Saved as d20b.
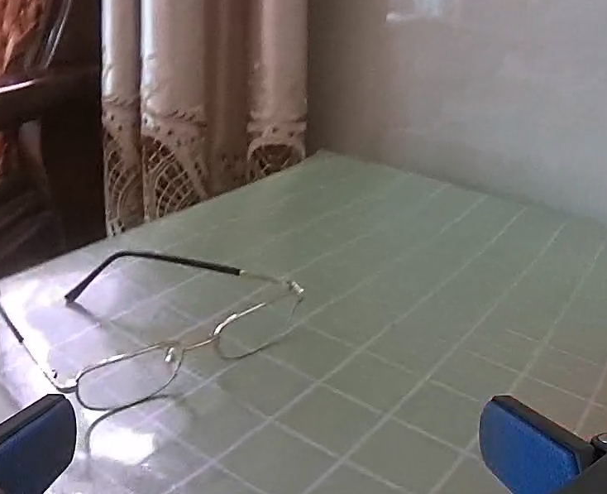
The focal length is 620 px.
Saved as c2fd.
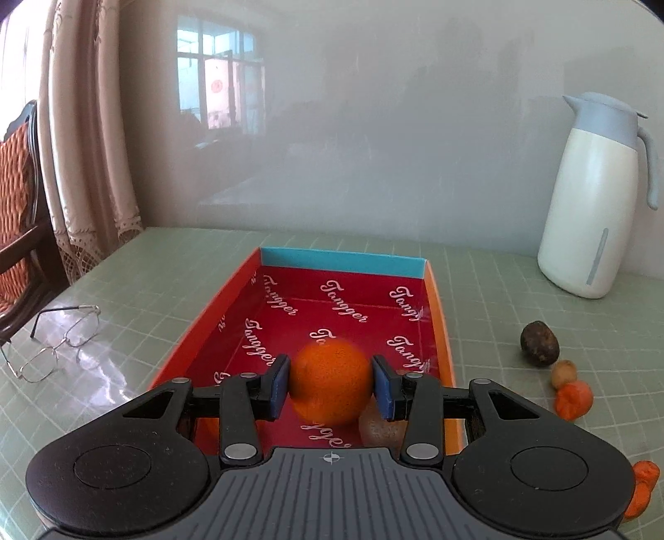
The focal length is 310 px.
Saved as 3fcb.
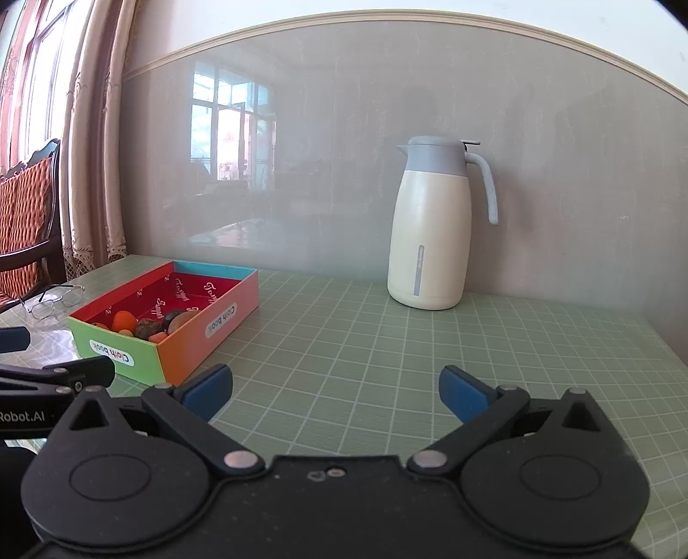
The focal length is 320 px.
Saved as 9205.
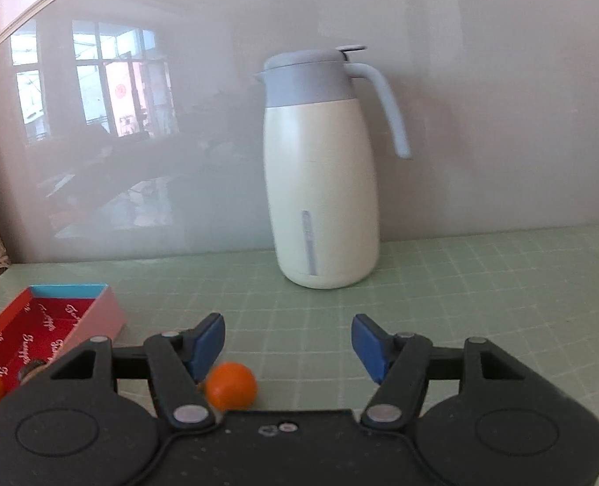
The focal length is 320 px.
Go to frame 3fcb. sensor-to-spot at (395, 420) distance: 0.269 m
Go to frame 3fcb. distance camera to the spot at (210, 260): 0.733 m
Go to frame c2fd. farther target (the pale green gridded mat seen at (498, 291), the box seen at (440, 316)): the pale green gridded mat
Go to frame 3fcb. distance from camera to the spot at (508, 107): 0.453 m
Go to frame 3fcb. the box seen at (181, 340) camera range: 0.292 m
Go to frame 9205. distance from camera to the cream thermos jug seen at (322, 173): 0.326 m
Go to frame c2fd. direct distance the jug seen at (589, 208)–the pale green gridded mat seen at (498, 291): 0.162 m
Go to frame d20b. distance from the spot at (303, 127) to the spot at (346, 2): 0.136 m
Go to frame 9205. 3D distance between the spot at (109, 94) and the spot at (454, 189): 0.564 m
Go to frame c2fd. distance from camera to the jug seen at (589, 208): 0.267 m
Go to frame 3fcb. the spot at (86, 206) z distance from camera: 0.654 m
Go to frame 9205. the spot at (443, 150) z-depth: 0.420 m
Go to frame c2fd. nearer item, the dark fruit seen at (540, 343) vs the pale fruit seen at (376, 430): the pale fruit
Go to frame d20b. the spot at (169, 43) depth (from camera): 0.551 m
